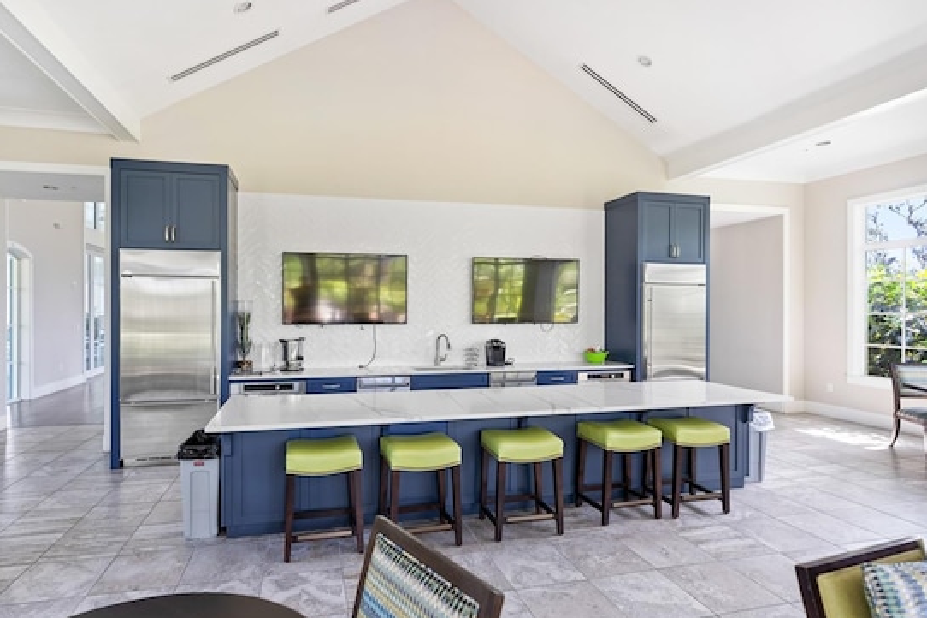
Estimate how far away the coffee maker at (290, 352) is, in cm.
525.4
